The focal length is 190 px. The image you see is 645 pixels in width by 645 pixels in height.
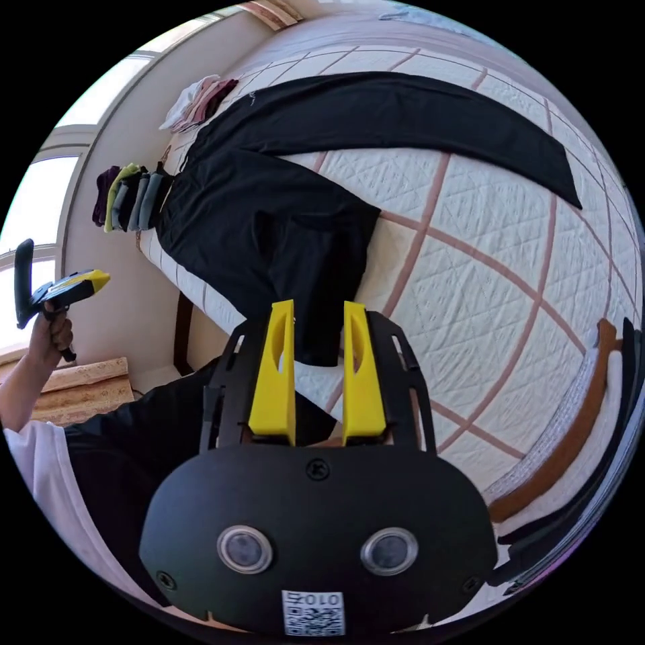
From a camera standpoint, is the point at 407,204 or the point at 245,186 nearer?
the point at 407,204

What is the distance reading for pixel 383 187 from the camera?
0.202 metres

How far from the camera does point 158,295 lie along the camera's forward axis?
3.460 ft

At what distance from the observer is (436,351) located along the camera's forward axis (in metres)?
0.207

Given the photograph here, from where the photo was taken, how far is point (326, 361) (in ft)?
0.832

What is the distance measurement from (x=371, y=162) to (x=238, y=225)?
0.803ft

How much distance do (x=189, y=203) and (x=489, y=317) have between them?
2.157 feet

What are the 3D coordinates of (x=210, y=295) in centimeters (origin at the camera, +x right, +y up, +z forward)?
(-25.2, 7.2, 37.0)

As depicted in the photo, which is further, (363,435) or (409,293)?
(409,293)

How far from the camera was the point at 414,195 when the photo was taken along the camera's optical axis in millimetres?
189

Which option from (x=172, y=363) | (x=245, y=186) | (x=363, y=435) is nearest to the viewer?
(x=363, y=435)

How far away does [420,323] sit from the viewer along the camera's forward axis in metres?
0.212

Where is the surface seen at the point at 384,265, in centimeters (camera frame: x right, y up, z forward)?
(7.6, 7.9, 22.0)

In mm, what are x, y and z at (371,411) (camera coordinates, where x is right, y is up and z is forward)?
(18, -31, 65)

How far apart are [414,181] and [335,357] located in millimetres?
263

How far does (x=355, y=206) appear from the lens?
21.5 cm

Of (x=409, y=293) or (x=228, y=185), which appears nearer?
(x=409, y=293)

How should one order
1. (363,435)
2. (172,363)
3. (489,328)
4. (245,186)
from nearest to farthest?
(363,435) < (489,328) < (245,186) < (172,363)

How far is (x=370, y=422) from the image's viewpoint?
62mm

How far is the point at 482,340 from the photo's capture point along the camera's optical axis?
18.0cm

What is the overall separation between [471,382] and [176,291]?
5.482 feet

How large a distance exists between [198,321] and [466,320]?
5.441ft

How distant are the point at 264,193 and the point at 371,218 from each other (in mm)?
189
